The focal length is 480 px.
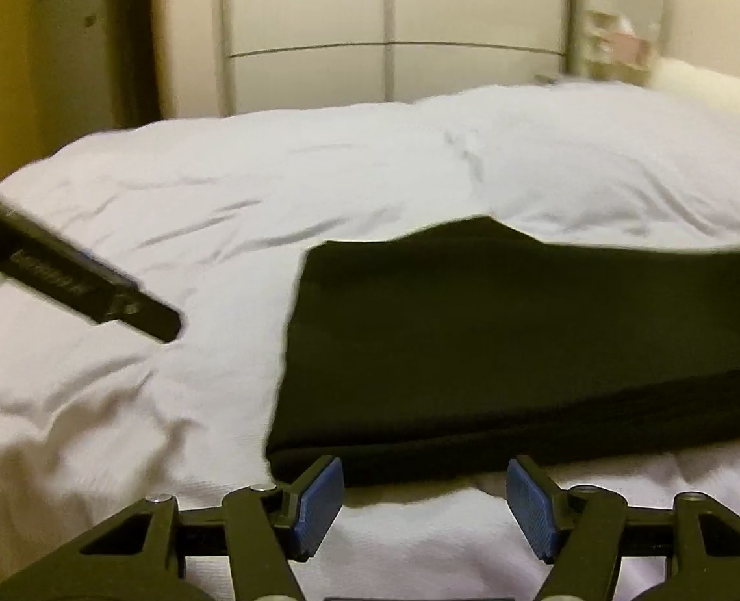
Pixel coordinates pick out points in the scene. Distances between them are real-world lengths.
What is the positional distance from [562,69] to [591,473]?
9.031 ft

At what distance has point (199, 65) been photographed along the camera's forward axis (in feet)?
7.770

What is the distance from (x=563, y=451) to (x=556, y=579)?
16.2cm

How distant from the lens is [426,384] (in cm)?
23.6

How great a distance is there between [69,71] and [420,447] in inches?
143.85

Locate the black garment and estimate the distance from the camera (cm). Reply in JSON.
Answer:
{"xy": [567, 351], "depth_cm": 25.0}

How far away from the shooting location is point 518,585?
0.163 meters

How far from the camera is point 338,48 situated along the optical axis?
2.351m

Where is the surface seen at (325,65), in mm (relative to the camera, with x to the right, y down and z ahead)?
(-266, -1264, 2407)

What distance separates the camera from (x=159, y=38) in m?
2.255

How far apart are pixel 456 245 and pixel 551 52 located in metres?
2.562

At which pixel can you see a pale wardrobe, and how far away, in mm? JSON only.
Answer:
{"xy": [393, 13], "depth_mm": 2243}

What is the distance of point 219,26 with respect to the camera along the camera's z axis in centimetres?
226.2

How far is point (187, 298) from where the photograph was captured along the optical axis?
38.8cm

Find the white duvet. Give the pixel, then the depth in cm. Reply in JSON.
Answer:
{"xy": [229, 190], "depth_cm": 70.0}

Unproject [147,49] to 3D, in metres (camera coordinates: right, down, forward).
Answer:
(-1.577, -1.772, 2.814)

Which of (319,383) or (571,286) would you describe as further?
(571,286)

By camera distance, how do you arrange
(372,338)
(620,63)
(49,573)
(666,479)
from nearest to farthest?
(49,573) → (666,479) → (372,338) → (620,63)

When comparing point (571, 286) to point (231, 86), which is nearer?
point (571, 286)

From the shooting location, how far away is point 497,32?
7.472 feet
